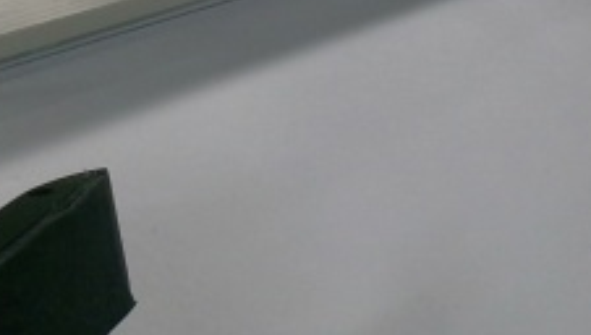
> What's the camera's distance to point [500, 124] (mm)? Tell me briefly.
It's roughly 218 mm from the lens.
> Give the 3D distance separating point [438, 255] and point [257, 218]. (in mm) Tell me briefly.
About 58 mm, straight-line.
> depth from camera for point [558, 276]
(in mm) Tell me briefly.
I'd estimate 170 mm.
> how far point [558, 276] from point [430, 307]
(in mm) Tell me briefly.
Roughly 45 mm in a straight line.
